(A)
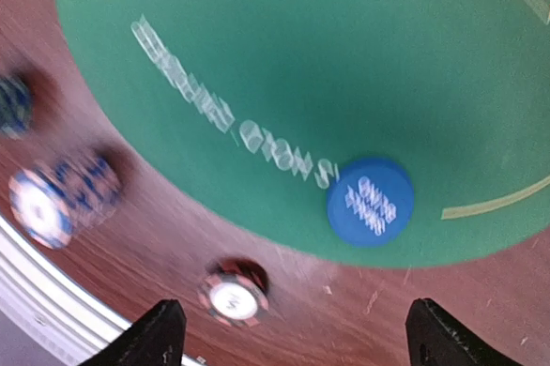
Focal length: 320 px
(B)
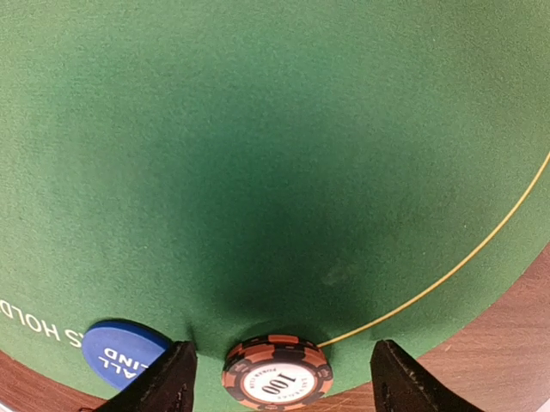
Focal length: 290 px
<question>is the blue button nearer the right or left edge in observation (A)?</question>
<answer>right</answer>
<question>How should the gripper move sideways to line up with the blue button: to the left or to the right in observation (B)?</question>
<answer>left</answer>
